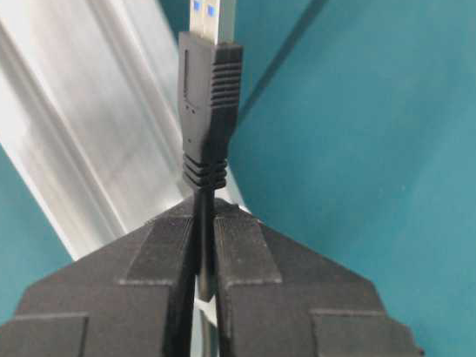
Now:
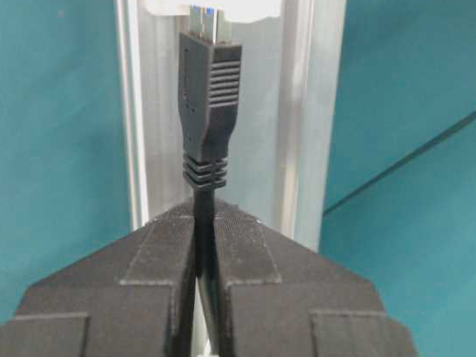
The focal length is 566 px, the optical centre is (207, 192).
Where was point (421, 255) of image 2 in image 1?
[361, 128]
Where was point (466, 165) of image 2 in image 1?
[359, 18]
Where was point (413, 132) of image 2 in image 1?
[283, 4]
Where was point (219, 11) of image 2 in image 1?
moved
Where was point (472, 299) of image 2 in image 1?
[443, 156]
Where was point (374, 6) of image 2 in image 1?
out of view
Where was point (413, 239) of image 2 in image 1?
[344, 114]
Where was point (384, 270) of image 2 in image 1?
[329, 157]
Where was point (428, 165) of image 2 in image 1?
[318, 32]
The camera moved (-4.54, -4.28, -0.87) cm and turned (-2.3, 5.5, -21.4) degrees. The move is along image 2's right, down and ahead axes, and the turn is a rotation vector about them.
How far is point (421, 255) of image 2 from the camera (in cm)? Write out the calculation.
Match in image 1: (361, 128)
Lens distortion: small
Without the rotation = (361, 128) rotated by (2.3, -5.5, 21.4) degrees = (322, 157)
Parallax in x = 322 − 421 = -99 px
Pixels from centre = 322 − 207 = 115 px
Depth = (focal length × move right − pixels from centre × move ahead) / parallax = (566 × (-4.54) − 115 × (-0.87)) / (-99) = (-2569.64 − (-100.05)) / (-99) = -2469.59 / (-99) = 24.9 cm
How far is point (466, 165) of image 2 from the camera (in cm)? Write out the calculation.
Match in image 1: (359, 18)
Lens distortion: small
Without the rotation = (359, 18) rotated by (2.3, -5.5, 21.4) degrees = (360, 55)
Parallax in y = 55 − 165 = -110 px
Pixels from centre = 55 − 192 = -137 px
Depth = (focal length × move down − pixels from centre × move ahead) / parallax = (566 × (-4.28) − (-137) × (-0.87)) / (-110) = (-2422.48 − 119.19) / (-110) = -2541.67 / (-110) = 23.1 cm
